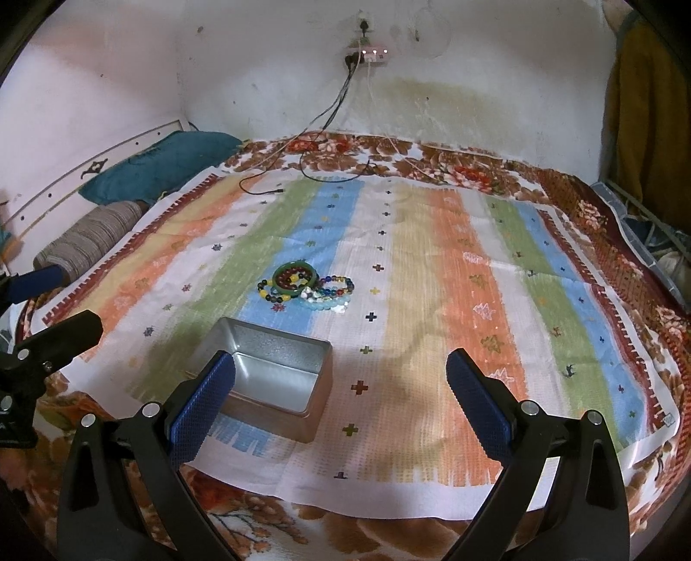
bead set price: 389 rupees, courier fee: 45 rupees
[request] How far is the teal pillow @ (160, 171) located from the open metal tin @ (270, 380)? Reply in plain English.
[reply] The distance is about 860 millimeters.
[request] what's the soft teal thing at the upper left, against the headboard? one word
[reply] pillow
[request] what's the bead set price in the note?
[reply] The bead set price is 389 rupees.
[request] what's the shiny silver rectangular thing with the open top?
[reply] an empty metal tin
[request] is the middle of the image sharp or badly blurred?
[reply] reasonably sharp
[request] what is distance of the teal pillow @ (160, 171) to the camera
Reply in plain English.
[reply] 708 millimeters.
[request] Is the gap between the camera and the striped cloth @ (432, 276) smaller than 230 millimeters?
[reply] no
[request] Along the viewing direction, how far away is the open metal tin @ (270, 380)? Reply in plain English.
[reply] The depth is 300 millimeters.
